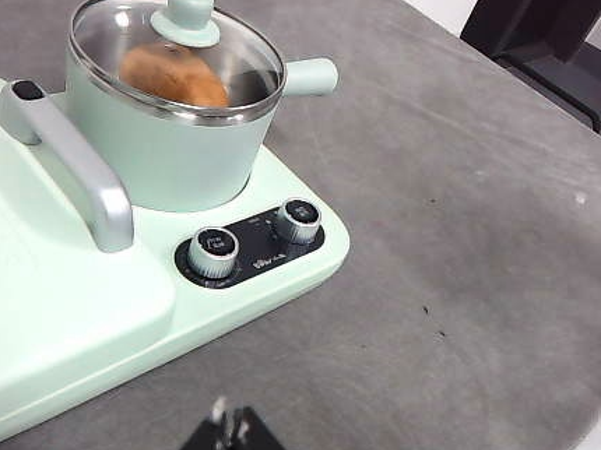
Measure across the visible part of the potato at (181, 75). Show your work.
Physical size ≈ 7.7 cm
Edge pixels: (122, 60), (225, 86)
Size in pixels = √((225 - 122)² + (86 - 60)²) = 106 px
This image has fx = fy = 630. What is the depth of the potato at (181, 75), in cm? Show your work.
Distance from the camera = focal length · physical size / size in pixels = 630 · 7.7 / 106 = 45.8 cm
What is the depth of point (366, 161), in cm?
69.1
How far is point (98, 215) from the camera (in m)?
0.371
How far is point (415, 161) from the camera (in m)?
0.716
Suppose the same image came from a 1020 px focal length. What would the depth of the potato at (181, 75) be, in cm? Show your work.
Distance from the camera = focal length · physical size / size in pixels = 1020 · 7.7 / 106 = 74.1 cm
